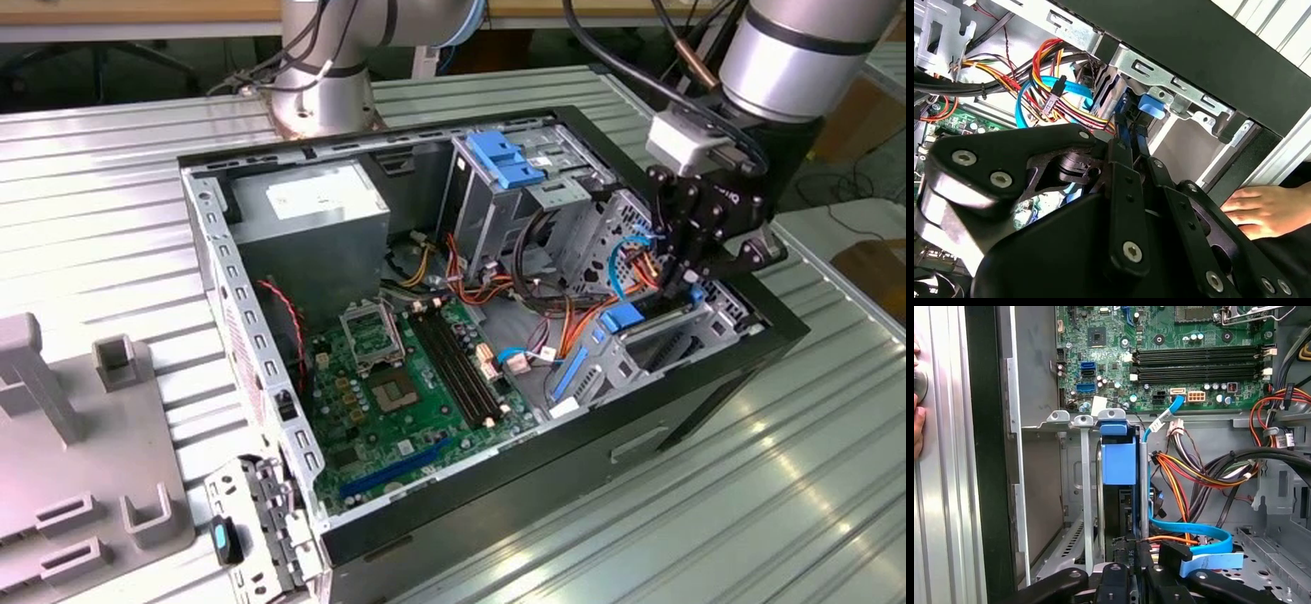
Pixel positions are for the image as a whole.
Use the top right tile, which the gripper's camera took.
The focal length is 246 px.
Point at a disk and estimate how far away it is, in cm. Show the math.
Pixel: (1149, 105)
Edges: (1139, 100), (1164, 113)
Apparent span = √((1164 - 1139)² + (113 - 100)²) = 28 px
Actual span ≈ 1.8 cm
Depth = focal length · actual span / apparent span = 246 · 1.8 / 28 = 15.8 cm
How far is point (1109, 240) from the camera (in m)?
0.07
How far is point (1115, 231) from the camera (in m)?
0.07
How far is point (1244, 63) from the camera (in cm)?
13.2
